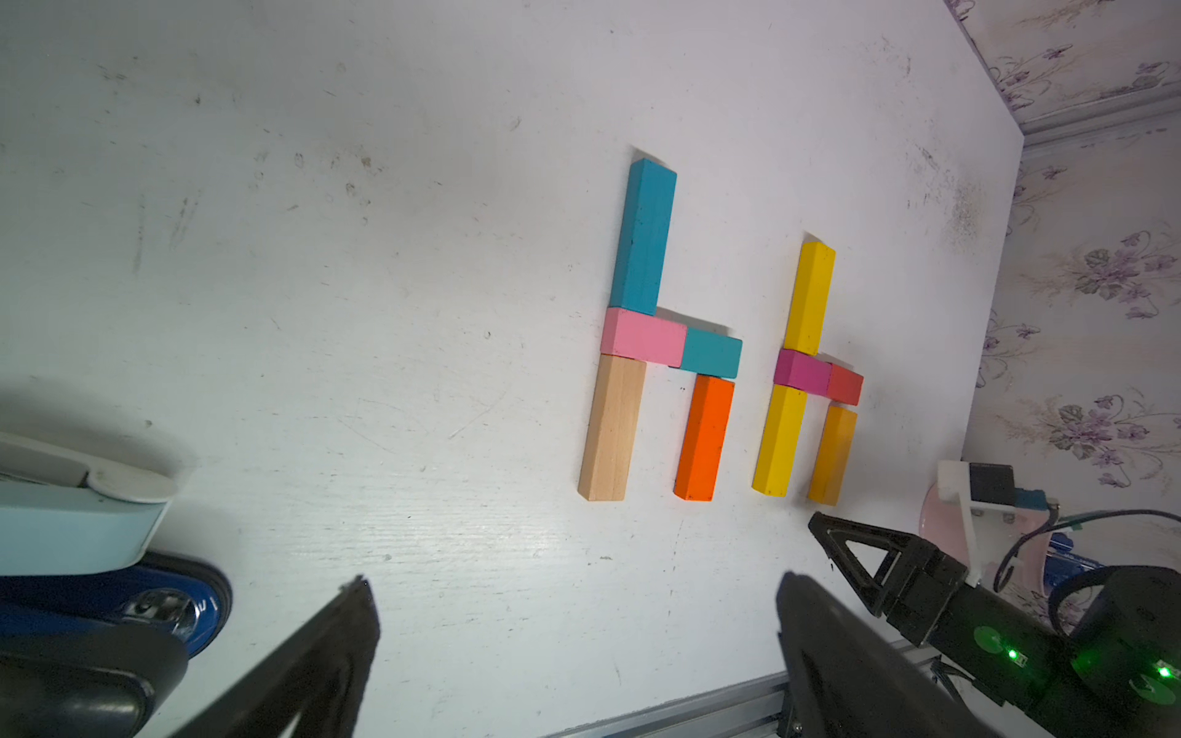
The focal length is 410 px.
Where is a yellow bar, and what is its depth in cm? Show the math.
Pixel: (785, 413)
Endpoints: (768, 495), (791, 388)
Apparent size = sqrt((791 - 768)^2 + (495 - 388)^2) = 109 px
Actual size ≈ 9.0 cm
Distance = focal length * actual size / apparent size = 410 * 9.0 / 109 = 33.9 cm
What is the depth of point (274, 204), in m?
0.182
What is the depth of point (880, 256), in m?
0.435
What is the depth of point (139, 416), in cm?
16.7
